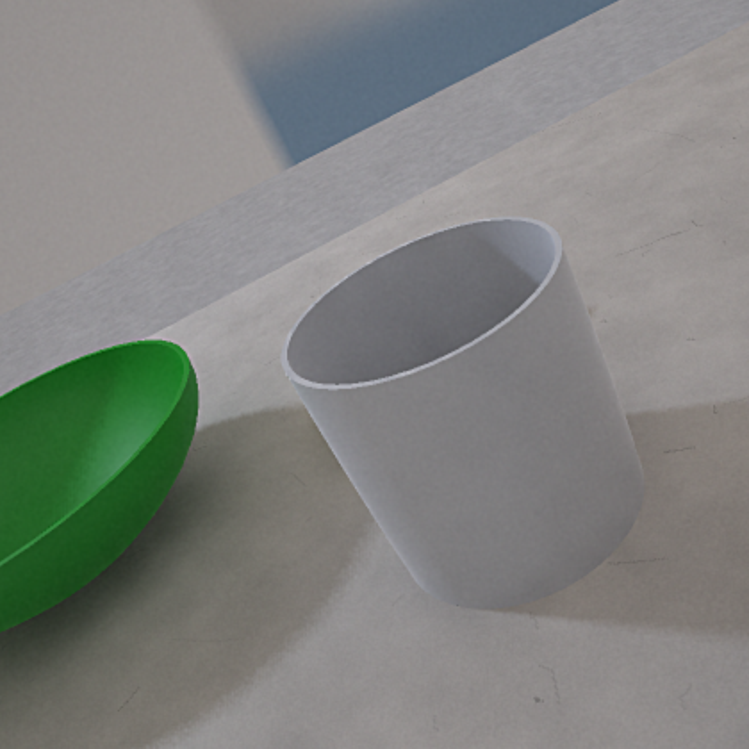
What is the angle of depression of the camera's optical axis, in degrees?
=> About 27 degrees
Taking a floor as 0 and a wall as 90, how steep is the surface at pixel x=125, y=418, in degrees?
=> About 39 degrees
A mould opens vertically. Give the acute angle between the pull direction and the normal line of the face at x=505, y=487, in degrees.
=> About 89 degrees
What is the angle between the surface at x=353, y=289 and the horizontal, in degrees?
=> About 90 degrees
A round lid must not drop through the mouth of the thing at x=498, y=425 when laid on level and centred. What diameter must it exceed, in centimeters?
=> About 9.2 cm
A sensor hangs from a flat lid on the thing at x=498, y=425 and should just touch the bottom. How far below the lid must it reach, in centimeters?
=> About 8.9 cm
